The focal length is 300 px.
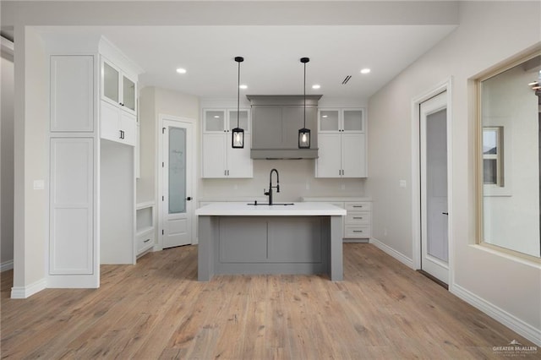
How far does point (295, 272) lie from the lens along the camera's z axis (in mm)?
3729

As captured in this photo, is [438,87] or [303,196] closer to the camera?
[438,87]

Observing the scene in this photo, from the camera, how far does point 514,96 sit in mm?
2479

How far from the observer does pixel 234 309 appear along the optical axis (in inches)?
107

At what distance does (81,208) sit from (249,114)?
3.45 metres

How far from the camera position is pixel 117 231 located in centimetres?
419

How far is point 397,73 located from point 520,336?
3.49 m

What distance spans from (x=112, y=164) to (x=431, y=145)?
4269mm

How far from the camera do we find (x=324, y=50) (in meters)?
3.62

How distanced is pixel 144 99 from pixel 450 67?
14.7ft

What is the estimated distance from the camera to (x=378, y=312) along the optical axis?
2668 millimetres

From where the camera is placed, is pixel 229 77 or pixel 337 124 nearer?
pixel 229 77

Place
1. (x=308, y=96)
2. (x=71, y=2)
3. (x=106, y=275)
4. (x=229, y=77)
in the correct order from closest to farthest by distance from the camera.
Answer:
(x=71, y=2) → (x=106, y=275) → (x=229, y=77) → (x=308, y=96)

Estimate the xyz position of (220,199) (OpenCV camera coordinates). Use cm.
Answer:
(-97, 37, 574)

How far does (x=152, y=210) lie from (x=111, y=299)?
217cm

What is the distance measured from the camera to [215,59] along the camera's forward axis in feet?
12.8

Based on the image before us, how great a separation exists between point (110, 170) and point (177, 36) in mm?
2081

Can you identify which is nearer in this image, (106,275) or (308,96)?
(106,275)

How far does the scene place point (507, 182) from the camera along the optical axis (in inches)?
101

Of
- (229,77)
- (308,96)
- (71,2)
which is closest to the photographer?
(71,2)

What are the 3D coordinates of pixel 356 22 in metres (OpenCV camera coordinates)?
(0.88, -1.62, 3.04)

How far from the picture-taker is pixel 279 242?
3730 mm

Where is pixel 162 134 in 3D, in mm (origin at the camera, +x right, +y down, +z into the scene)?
(-1857, -779, 5117)
